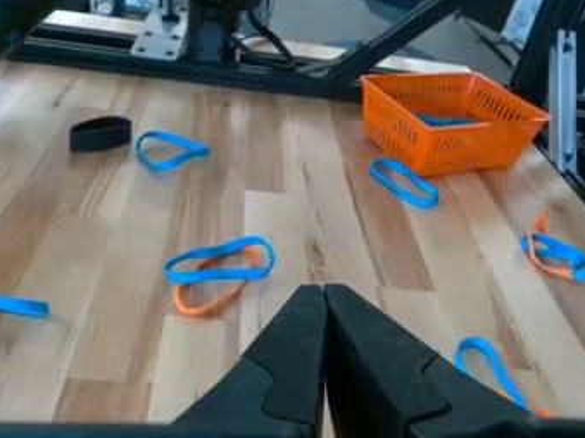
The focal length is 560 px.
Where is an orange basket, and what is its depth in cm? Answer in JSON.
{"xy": [485, 143], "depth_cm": 50.6}
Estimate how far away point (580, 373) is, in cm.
33.4
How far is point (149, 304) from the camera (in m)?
0.33
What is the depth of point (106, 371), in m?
0.29
